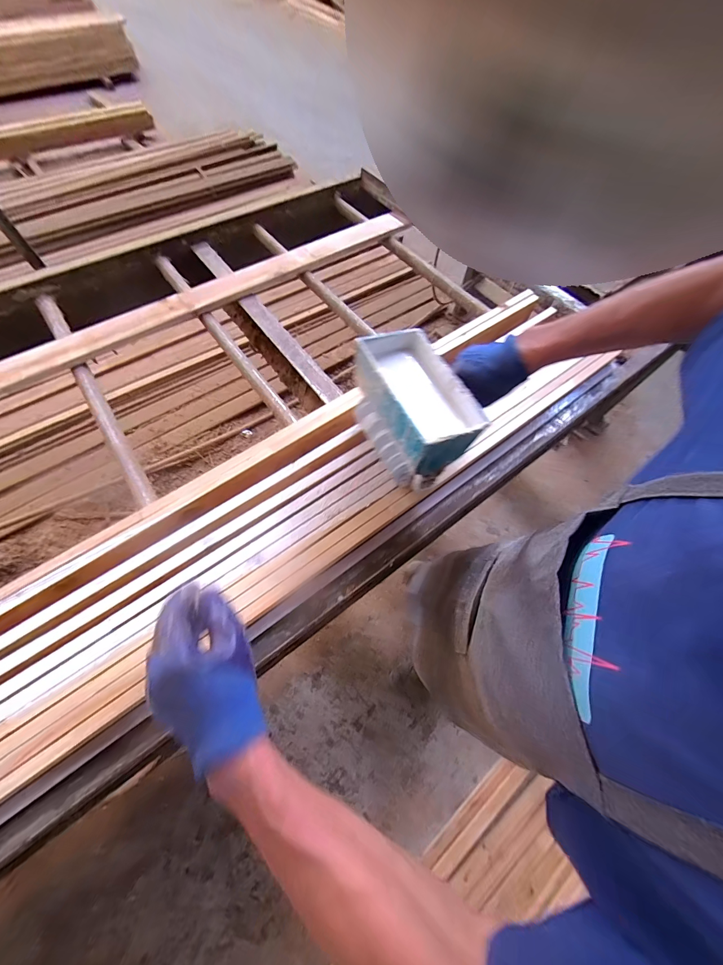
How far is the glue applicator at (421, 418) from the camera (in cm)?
47.4
